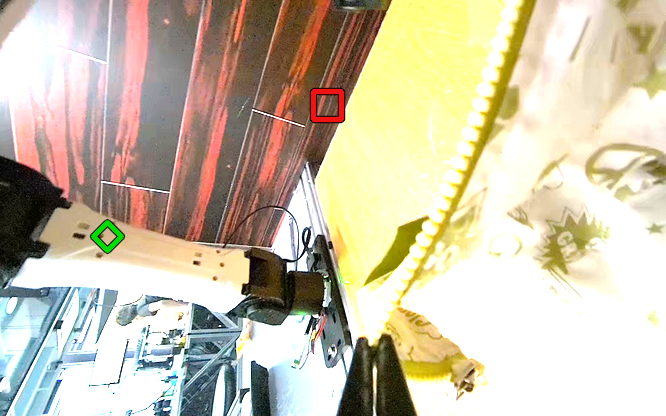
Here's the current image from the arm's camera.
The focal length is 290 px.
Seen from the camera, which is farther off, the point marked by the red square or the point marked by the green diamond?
the point marked by the red square

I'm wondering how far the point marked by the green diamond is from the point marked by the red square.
43.9 cm

